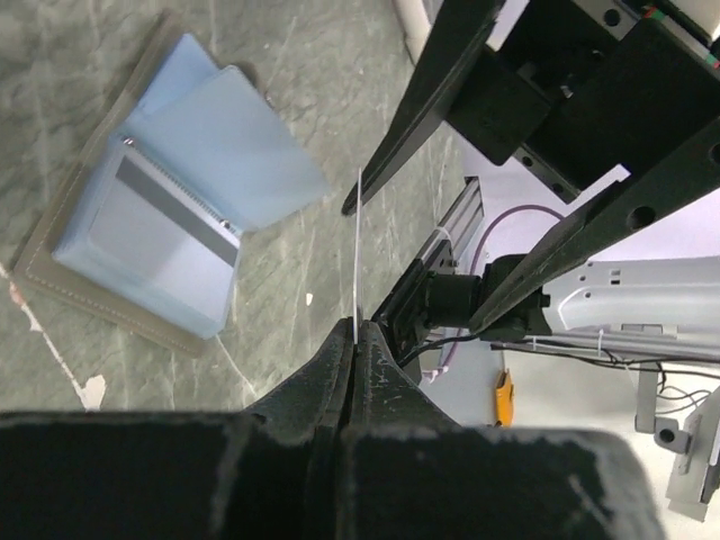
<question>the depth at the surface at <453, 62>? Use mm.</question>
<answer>Around 184 mm.</answer>
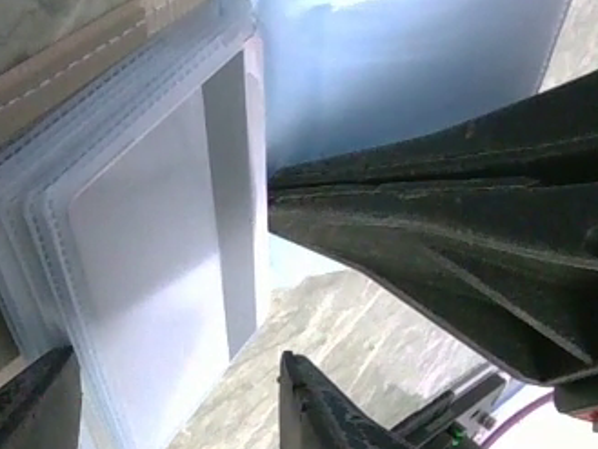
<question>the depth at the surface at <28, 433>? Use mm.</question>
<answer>Around 103 mm.</answer>
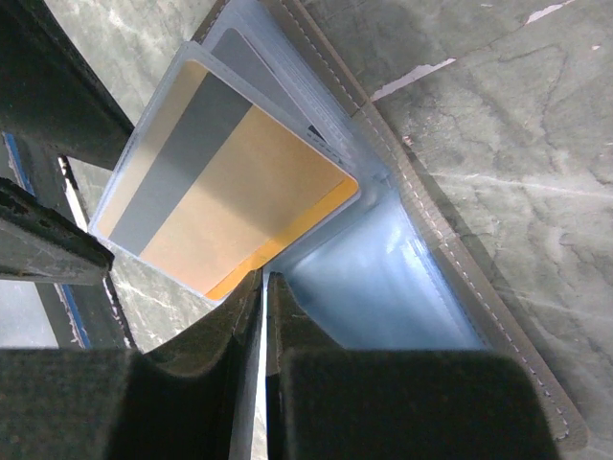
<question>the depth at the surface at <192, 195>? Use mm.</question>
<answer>Around 126 mm.</answer>
